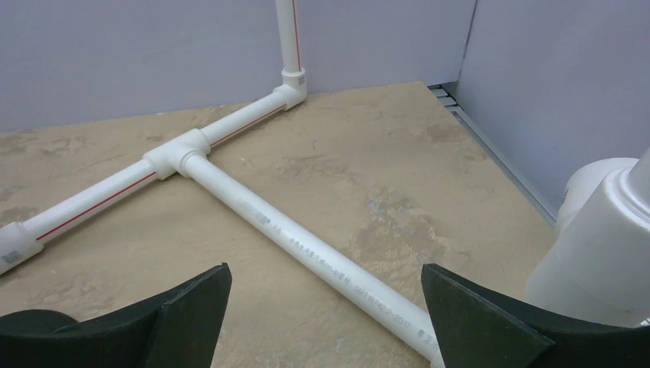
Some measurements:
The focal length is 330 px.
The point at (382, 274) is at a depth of 27.7 cm.
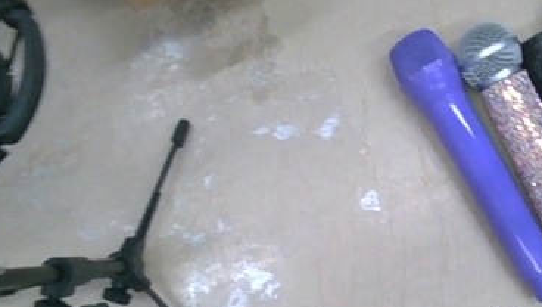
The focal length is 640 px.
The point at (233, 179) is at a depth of 52.8 cm.
